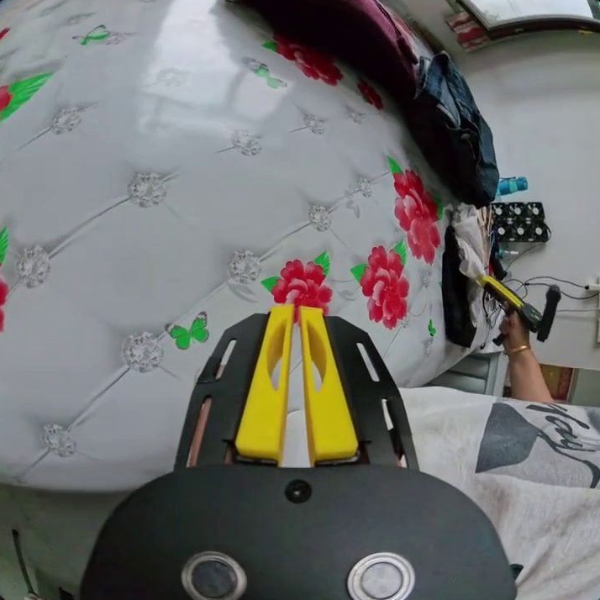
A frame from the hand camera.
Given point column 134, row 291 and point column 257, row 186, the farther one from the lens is point column 257, row 186.
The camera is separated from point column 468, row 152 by 40.2 cm.
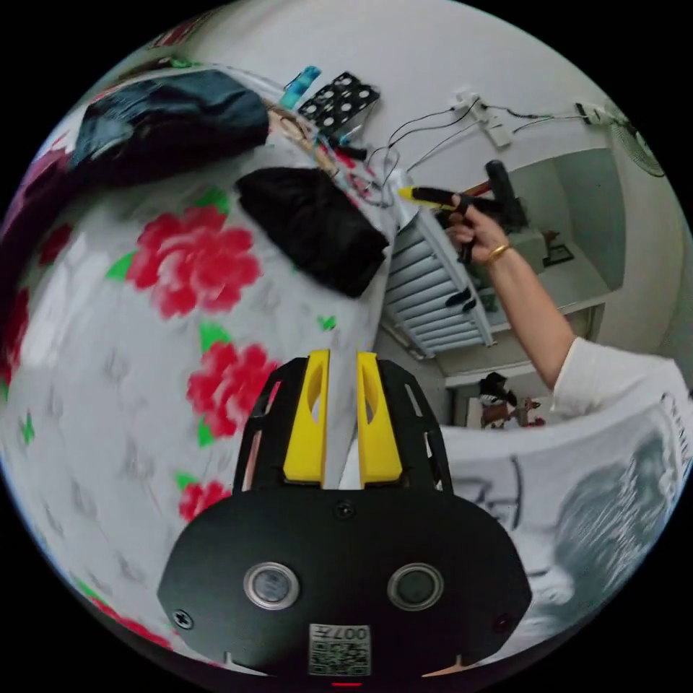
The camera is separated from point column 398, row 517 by 4.3 cm.
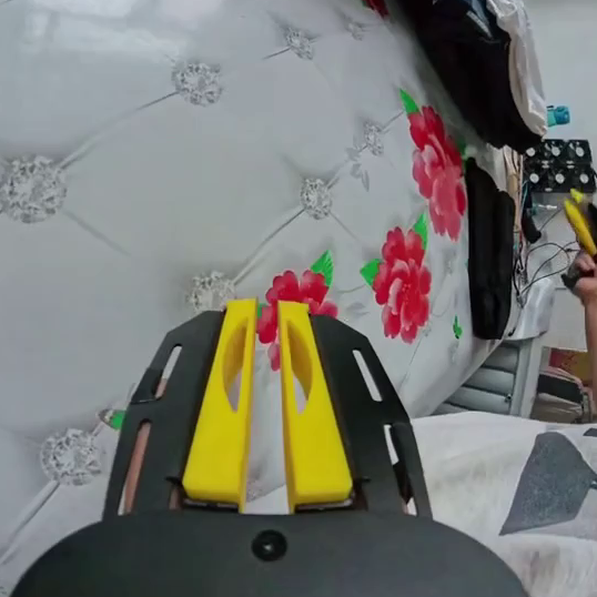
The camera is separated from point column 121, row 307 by 14.9 cm.
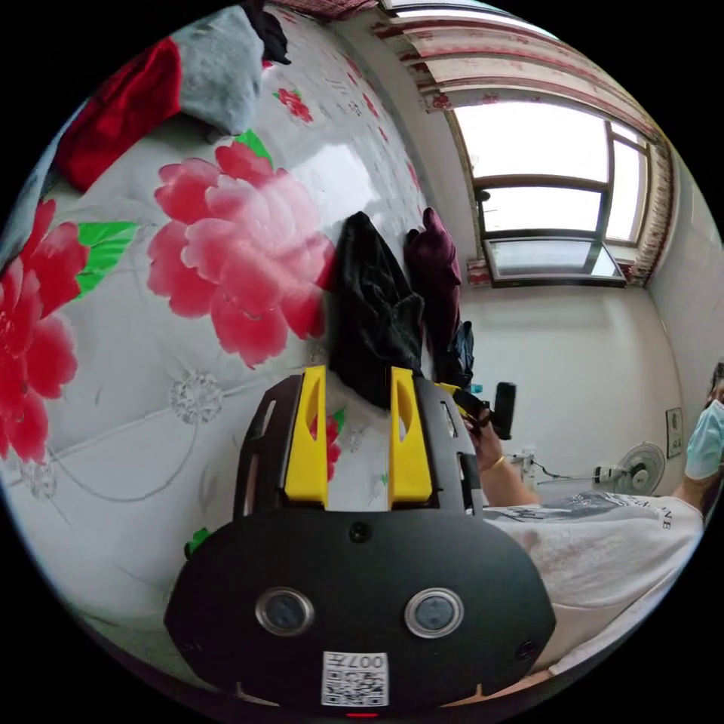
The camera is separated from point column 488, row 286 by 201.8 cm.
